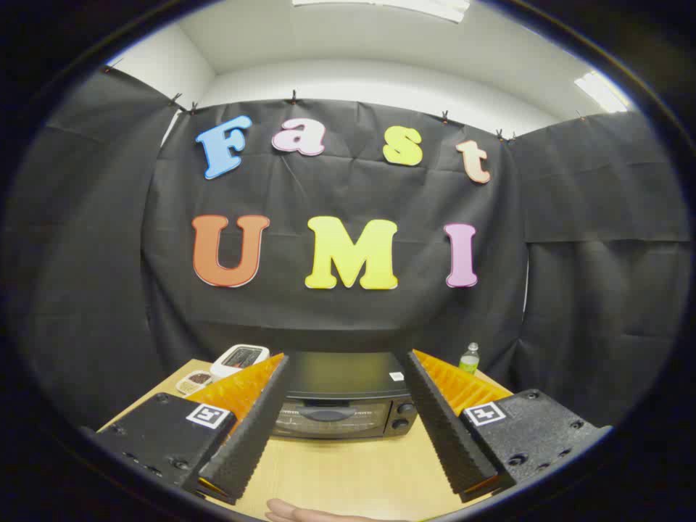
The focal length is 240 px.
I want to know how far the small green bottle is from the camera. I need it in cm. A rough figure will do. Format: JSON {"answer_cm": 55}
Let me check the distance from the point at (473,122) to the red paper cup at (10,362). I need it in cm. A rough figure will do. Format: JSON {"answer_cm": null}
17 centimetres: is the black toaster oven farther than that from the camera? Format: JSON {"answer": true}
